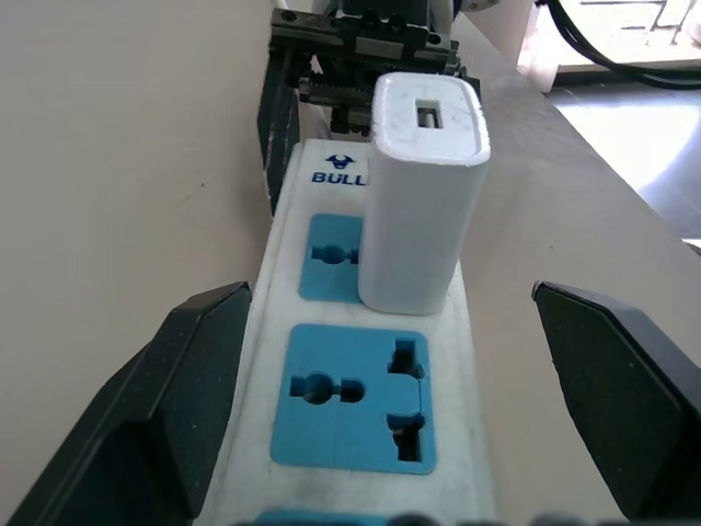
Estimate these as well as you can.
Between the white charger at (422,197) and the spot at pixel (418,146), the distance is 1.1 cm.
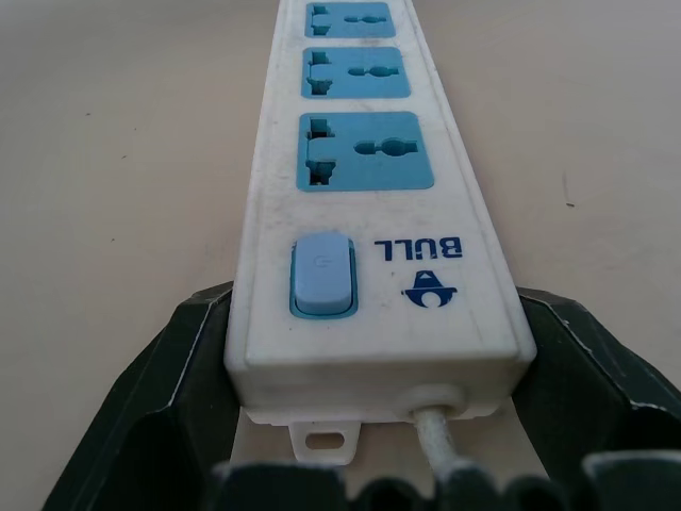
Between the spot at pixel (601,363) and the spot at pixel (152,382), the distance is 6.7 cm.
